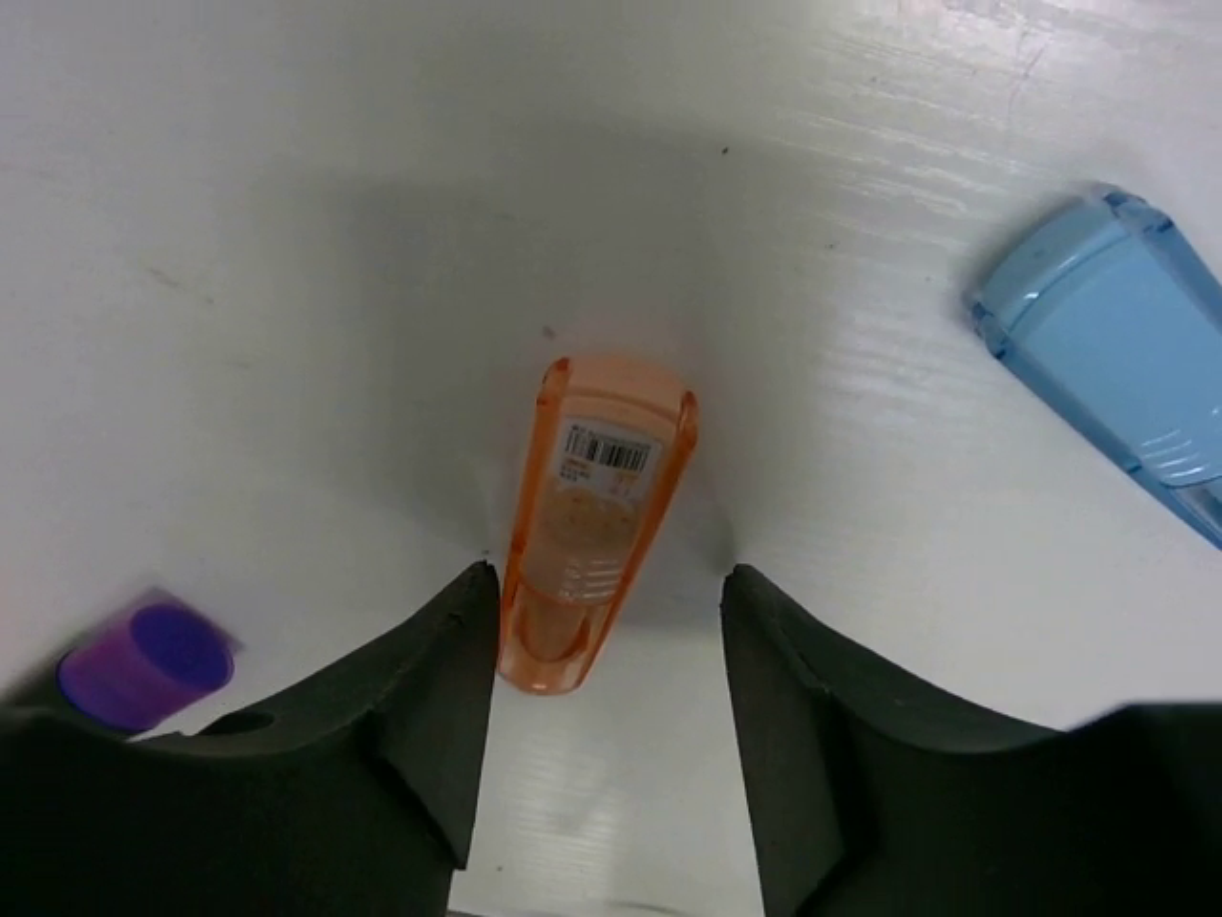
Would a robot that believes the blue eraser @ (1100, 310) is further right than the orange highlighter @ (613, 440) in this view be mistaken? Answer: no
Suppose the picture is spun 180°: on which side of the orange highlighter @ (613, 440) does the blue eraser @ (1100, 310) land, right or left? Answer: left
